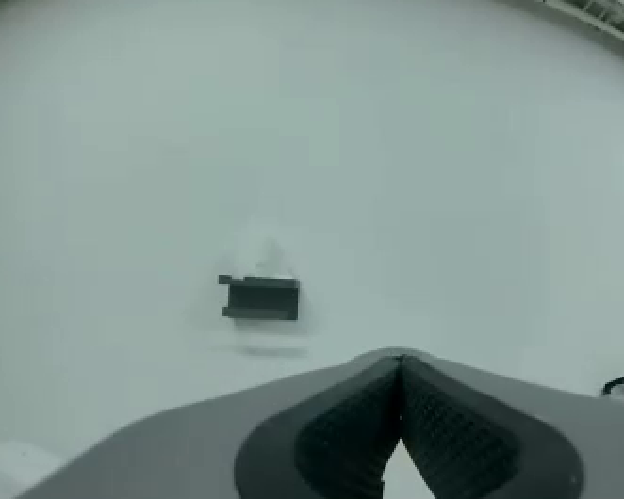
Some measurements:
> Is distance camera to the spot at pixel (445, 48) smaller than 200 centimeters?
Yes
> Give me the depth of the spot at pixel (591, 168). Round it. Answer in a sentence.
The camera depth at the spot at pixel (591, 168) is 74 centimeters.
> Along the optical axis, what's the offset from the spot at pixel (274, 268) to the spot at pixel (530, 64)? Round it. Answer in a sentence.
Subtracting the depth of the spot at pixel (274, 268) from that of the spot at pixel (530, 64) gives 15 centimeters.
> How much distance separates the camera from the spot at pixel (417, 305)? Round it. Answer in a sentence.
The z-distance from the camera to the spot at pixel (417, 305) is 70 centimeters.
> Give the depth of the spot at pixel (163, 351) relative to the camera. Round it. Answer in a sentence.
Along the camera's viewing axis, the spot at pixel (163, 351) is 72 centimeters out.
